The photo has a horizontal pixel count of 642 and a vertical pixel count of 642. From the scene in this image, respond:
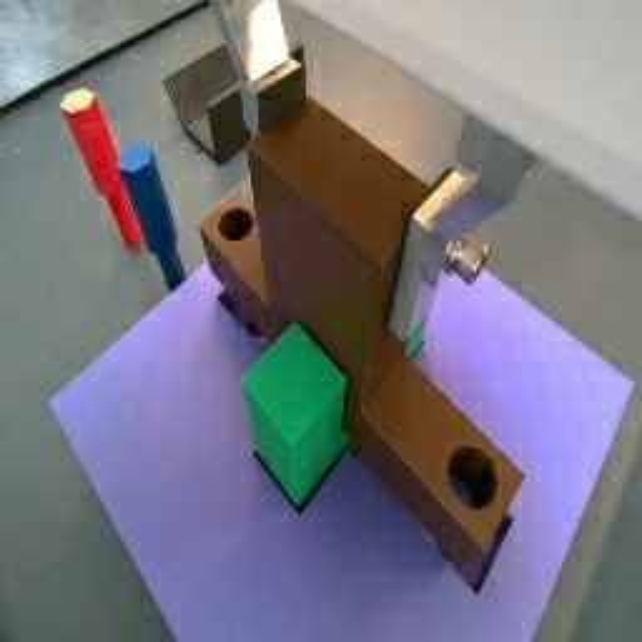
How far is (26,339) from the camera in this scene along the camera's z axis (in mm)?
298

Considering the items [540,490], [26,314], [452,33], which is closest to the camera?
[452,33]

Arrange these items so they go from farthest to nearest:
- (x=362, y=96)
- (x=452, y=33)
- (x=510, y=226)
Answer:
(x=362, y=96), (x=510, y=226), (x=452, y=33)

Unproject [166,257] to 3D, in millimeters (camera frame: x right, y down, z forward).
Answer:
(-104, -36, 278)

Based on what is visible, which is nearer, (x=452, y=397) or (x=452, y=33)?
(x=452, y=33)

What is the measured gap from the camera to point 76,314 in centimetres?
30.8

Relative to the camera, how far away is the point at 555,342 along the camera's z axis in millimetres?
229

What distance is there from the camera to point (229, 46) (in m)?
0.138

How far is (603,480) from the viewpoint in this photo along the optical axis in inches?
9.68

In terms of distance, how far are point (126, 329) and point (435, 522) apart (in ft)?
0.800

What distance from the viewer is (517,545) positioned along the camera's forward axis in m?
0.179

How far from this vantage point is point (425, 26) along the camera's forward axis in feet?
0.216

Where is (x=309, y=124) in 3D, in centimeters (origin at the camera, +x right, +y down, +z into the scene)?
(-0.1, -5.7, 15.0)

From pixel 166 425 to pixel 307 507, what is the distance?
0.081 metres

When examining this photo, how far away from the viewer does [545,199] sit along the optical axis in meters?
0.363

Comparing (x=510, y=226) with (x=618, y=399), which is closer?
(x=618, y=399)

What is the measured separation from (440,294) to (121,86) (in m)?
0.422

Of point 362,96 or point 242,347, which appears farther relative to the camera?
point 362,96

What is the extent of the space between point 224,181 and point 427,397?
27.3cm

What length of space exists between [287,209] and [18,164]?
0.392 m

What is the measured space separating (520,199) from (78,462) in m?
0.394

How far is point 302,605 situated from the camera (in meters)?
0.168

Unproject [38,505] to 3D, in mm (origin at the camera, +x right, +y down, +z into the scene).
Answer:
(-171, 85, 242)
